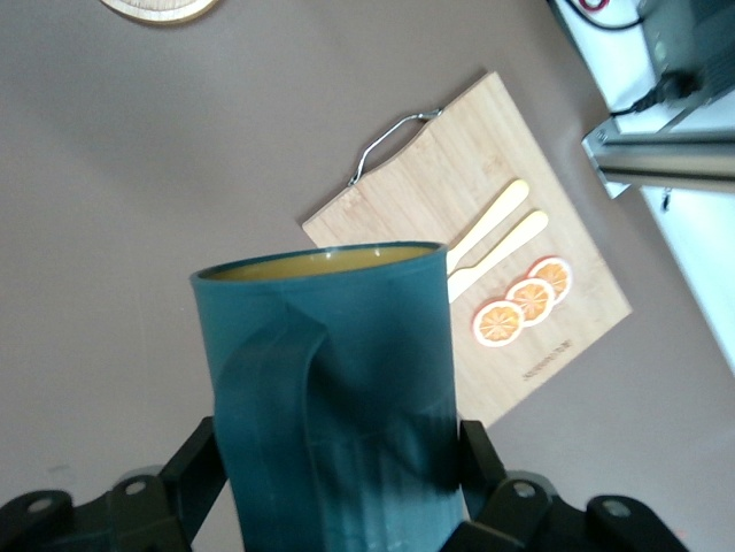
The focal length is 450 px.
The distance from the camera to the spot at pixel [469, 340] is 49.8 centimetres.
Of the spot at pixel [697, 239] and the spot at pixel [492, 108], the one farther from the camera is the spot at pixel [697, 239].
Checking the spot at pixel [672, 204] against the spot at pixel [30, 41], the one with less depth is the spot at pixel [30, 41].
